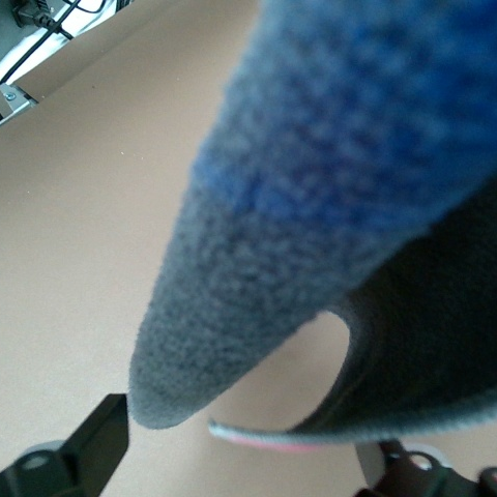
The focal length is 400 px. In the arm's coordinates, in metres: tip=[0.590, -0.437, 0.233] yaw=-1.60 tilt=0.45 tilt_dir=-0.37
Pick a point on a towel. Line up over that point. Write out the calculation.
Towel: at (393, 178)
Where the gripper would land: (221, 398)
Offset right in the image ≈ 0.015 m
Offset up in the image ≈ 0.038 m
Image right, in the arm's axes = (cos(yaw), sin(yaw)) = (cos(-1.60), sin(-1.60)) = (-0.029, -1.000)
Image up, in the arm's axes = (-sin(yaw), cos(yaw)) = (1.000, -0.029)
Move = offset right × image right + offset up × image up = 0.015 × (-0.029, -1.000) + 0.038 × (1.000, -0.029) = (0.038, -0.016) m
Target = tip + move = (0.590, -0.437) + (0.038, -0.016) = (0.628, -0.453) m
Length of the move = √(0.038² + (-0.016)²) = 0.041 m
Lined up to begin with (within 0.02 m)? 0.041 ≥ 0.02, so no
